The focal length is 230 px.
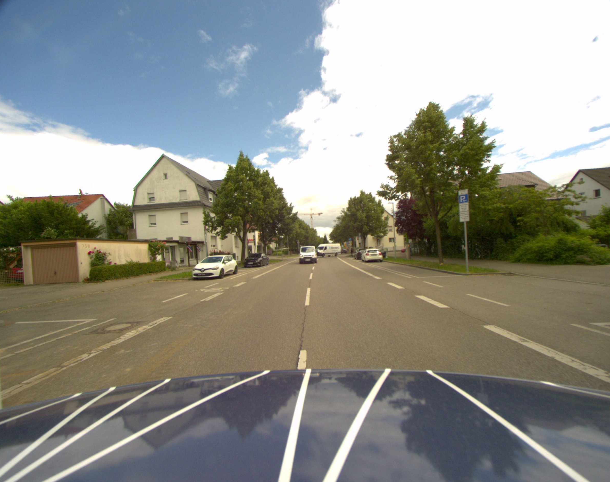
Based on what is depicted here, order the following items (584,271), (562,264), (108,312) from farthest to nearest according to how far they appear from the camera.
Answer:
(562,264) → (584,271) → (108,312)

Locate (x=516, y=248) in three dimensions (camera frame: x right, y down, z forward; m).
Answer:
(13.76, 0.53, 14.99)

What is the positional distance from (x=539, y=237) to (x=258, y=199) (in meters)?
22.6

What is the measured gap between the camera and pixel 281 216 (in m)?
39.8

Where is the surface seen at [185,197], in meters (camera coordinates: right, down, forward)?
(-14.85, -5.31, 29.88)

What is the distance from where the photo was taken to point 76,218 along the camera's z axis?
2097cm

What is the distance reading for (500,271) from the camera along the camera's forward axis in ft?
38.7

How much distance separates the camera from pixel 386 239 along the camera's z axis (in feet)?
193

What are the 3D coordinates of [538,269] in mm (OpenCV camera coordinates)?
(11488, 1387, 11268)

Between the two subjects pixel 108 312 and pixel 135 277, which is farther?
pixel 135 277

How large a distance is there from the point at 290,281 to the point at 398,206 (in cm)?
2040

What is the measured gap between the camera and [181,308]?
24.2 feet

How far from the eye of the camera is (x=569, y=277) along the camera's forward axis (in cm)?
911

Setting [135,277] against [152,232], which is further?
[152,232]

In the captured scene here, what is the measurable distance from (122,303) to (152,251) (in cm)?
1215

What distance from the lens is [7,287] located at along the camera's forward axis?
44.8 ft

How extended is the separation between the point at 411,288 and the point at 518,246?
11557mm

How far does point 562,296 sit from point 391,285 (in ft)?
16.5

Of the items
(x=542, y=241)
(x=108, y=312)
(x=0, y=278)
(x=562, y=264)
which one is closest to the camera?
(x=108, y=312)

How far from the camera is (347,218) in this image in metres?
40.8

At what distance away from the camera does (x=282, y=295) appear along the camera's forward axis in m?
8.67

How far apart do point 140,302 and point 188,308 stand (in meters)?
2.71

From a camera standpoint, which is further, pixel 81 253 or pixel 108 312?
pixel 81 253
